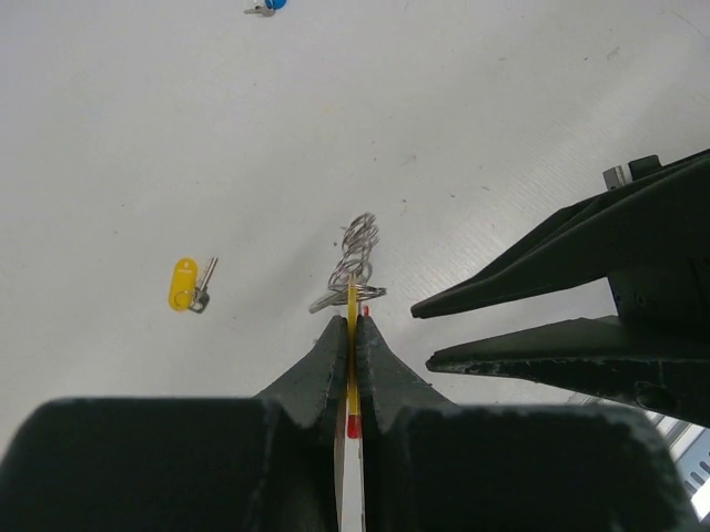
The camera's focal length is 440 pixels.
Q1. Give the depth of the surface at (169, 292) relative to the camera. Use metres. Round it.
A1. Around 0.40 m

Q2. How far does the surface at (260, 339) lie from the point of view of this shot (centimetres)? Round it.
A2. Around 38 cm

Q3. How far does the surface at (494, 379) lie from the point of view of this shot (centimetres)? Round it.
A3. Around 36 cm

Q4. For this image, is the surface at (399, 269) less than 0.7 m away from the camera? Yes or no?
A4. Yes

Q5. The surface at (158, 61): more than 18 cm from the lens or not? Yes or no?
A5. Yes

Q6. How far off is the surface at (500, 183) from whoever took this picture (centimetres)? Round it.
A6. Around 38 cm

